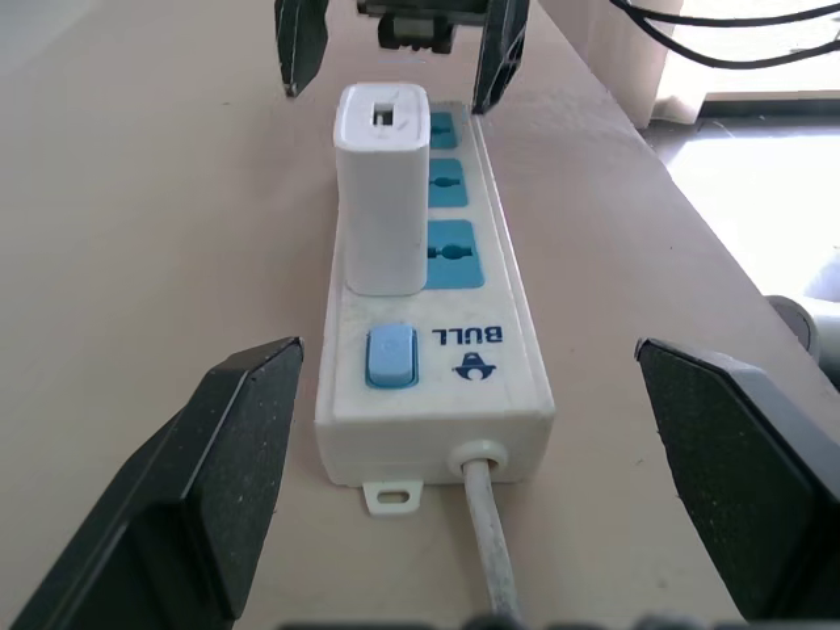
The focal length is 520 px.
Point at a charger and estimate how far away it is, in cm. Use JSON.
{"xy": [383, 184], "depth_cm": 12.3}
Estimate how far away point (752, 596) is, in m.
0.070
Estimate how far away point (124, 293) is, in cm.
19.9
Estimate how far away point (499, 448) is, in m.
0.130
